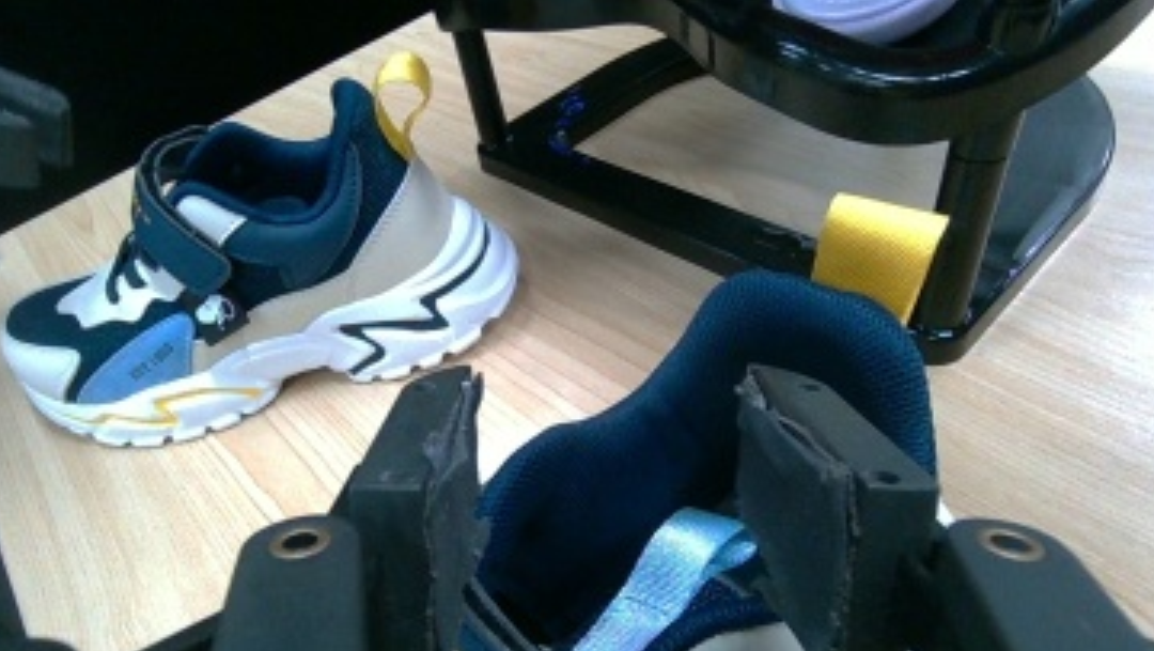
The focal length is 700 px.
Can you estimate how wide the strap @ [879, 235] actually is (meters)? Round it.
Approximately 0.02 meters
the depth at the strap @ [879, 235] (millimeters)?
Approximately 125 millimeters
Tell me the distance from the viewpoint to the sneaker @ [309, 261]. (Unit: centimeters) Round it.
Approximately 25 centimeters
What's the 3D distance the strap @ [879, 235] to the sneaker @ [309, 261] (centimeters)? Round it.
Approximately 19 centimeters
